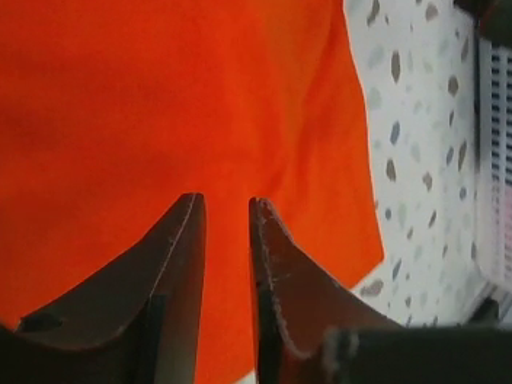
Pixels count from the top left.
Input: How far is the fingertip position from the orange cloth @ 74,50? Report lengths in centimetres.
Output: Around 7.5 cm to the orange cloth @ 74,50.
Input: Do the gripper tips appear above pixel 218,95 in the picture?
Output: No.
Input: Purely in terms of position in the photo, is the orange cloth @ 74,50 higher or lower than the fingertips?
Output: The orange cloth @ 74,50 is higher in the photo.
